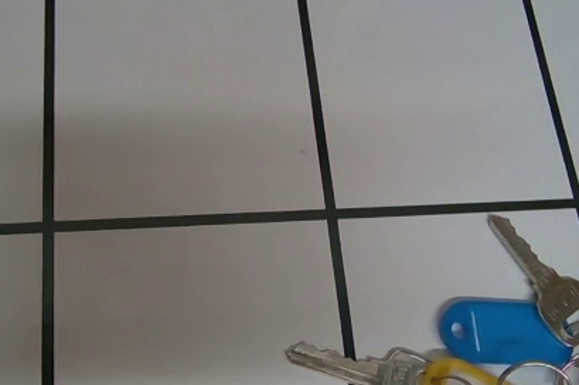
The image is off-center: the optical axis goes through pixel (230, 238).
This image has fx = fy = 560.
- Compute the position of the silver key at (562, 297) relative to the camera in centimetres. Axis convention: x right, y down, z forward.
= (12.1, 2.2, 20.3)
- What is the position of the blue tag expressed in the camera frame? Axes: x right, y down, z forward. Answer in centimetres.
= (8.9, 3.2, 19.6)
